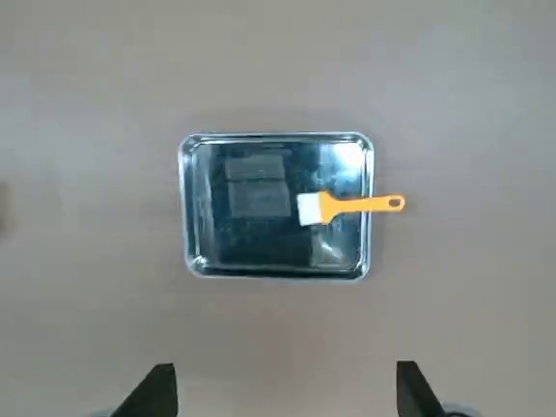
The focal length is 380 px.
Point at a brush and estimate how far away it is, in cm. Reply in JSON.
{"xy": [319, 208], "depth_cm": 52.7}
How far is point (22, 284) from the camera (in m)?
0.605
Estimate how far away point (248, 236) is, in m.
0.551
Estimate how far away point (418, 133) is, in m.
0.500
